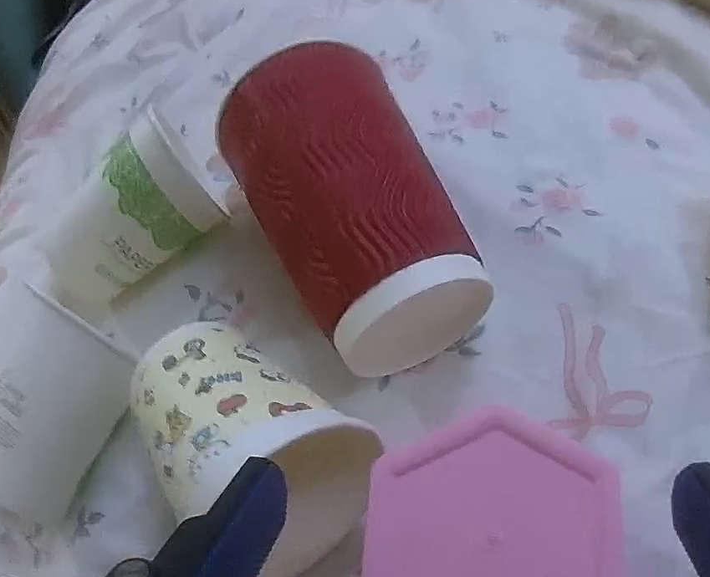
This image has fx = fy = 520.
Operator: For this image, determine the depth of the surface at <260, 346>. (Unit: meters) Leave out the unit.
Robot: 0.219
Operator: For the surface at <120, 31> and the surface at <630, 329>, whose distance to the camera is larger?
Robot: surface at <120, 31>
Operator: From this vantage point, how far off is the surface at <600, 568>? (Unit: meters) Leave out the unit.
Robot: 0.072
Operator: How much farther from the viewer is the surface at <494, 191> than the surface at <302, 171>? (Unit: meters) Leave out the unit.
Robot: 0.057
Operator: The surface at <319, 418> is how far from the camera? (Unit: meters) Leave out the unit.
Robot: 0.135
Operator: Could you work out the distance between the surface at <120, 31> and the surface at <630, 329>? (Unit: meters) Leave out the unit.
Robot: 0.490
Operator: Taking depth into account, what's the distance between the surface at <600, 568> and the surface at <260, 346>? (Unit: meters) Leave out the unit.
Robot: 0.170
